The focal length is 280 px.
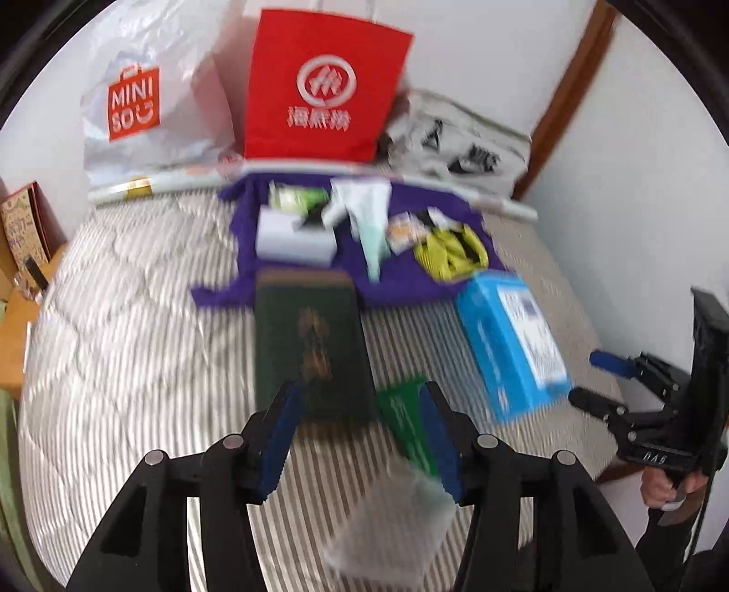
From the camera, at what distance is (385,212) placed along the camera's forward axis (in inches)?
11.40

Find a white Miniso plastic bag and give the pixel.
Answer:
(141, 105)

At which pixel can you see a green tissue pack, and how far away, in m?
[296,197], 0.315 m

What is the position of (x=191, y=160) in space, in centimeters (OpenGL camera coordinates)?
(-23.8, 21.9, -29.6)

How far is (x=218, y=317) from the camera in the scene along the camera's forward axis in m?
0.241

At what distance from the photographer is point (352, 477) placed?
0.647 ft

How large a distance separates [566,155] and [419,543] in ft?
2.867

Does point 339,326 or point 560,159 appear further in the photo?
point 560,159

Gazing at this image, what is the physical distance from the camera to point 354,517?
0.586 feet

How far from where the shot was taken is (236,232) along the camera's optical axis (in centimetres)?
28.9

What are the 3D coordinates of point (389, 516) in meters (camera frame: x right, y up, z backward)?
(0.024, -0.163, -0.184)

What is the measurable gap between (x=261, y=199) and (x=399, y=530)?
381 mm

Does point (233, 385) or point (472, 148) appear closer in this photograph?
point (233, 385)

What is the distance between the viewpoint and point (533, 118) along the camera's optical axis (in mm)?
509

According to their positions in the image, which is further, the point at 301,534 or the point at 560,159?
the point at 560,159

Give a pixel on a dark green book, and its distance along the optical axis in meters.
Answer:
[315,345], 0.183 meters

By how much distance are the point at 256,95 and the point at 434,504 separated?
537 mm

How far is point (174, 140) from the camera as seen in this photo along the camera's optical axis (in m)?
0.255

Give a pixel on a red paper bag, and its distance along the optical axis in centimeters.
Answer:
(323,95), 31.8 centimeters

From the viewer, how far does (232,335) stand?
0.236 m

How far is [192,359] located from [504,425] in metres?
0.317
